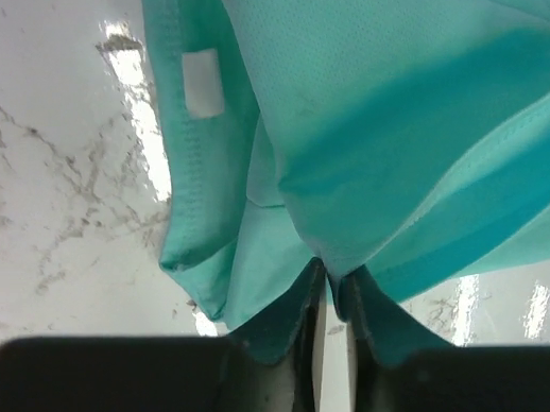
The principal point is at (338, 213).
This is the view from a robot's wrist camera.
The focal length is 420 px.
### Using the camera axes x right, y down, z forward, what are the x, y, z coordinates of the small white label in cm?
(-5.2, -4.7, 15.8)

